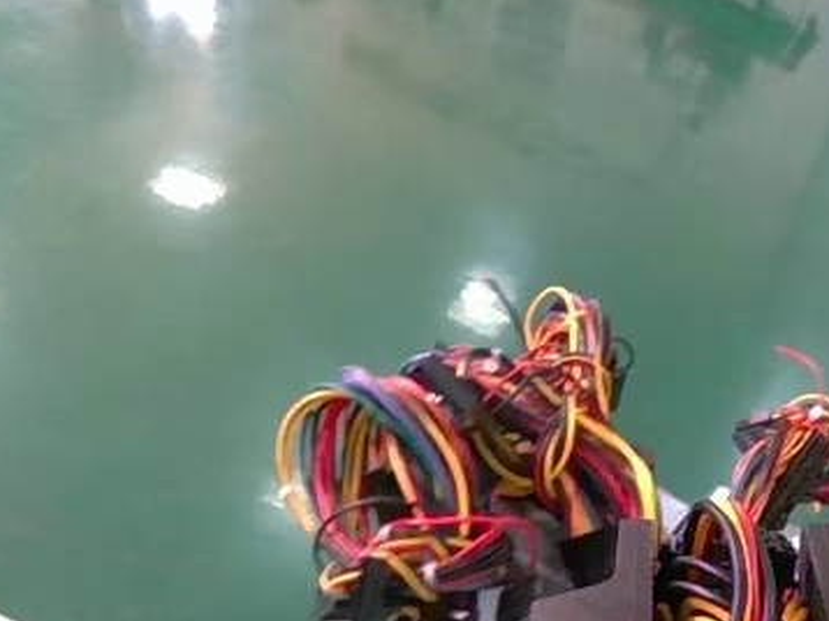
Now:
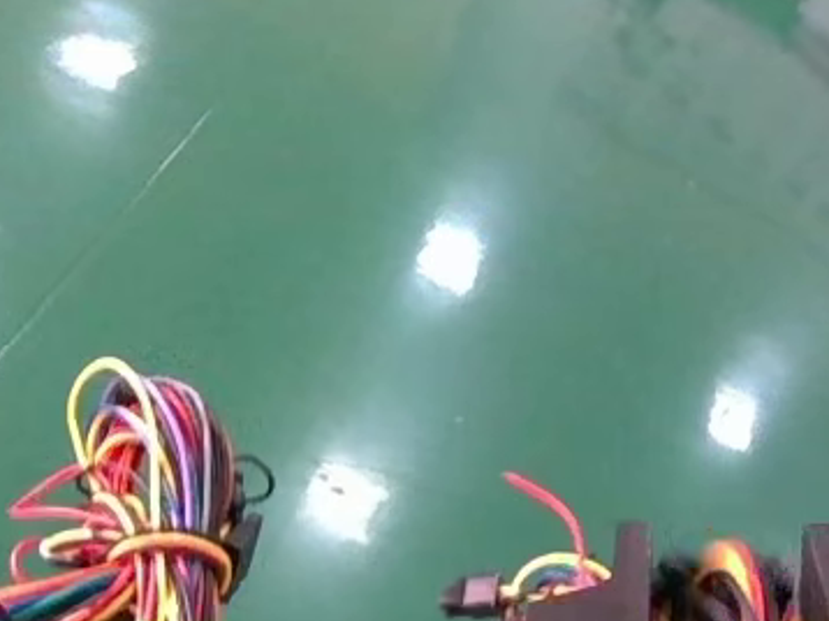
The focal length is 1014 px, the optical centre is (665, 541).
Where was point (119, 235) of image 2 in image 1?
hidden
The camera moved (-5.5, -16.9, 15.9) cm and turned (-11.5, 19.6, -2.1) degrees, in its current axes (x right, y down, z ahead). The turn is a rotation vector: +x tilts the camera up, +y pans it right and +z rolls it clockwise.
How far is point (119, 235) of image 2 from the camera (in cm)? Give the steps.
Match in image 1: hidden, so can't triangulate
Estimated depth ≈ 148.5 cm
